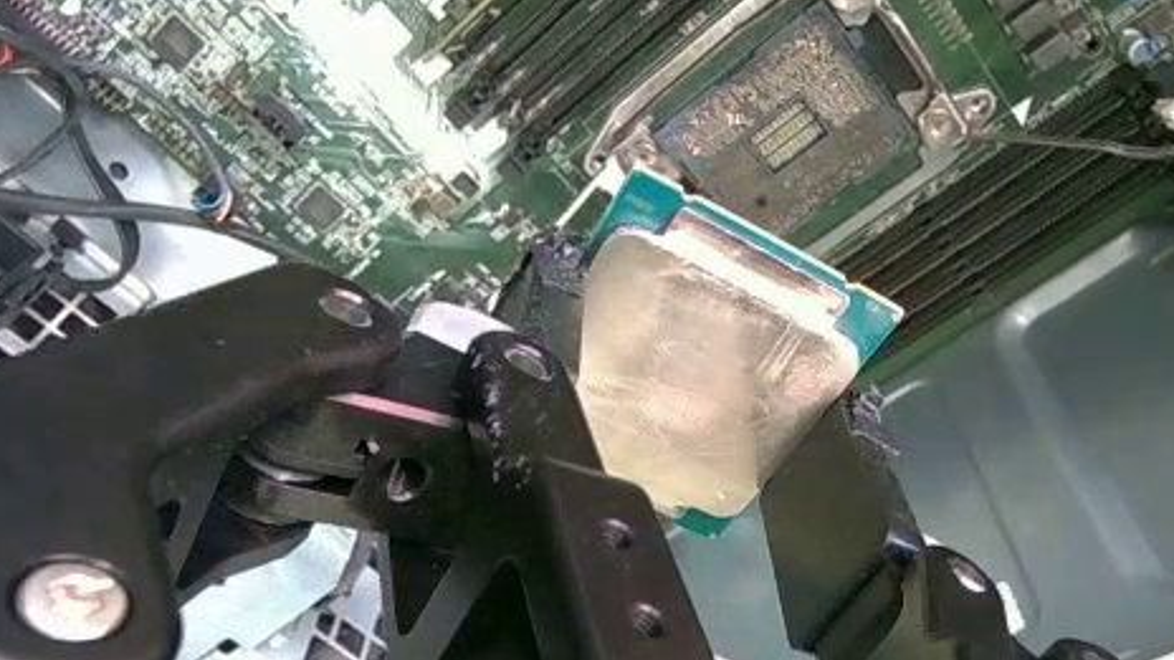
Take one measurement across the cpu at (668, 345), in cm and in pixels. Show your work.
Actual span ≈ 4.0 cm
Opposite edges: (580, 295), (811, 426)
Span in pixels = sqrt((811 - 580)^2 + (426 - 295)^2) = 266 px
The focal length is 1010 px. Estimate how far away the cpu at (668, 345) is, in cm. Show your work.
Distance from the camera = focal length * actual span / span in pixels = 1010 * 4.0 / 266 = 15.2 cm
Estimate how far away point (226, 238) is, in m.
0.324
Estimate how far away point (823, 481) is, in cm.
14.5
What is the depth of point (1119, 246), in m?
0.306
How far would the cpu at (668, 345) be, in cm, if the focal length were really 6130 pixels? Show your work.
Distance from the camera = focal length * actual span / span in pixels = 6130 * 4.0 / 266 = 92.2 cm
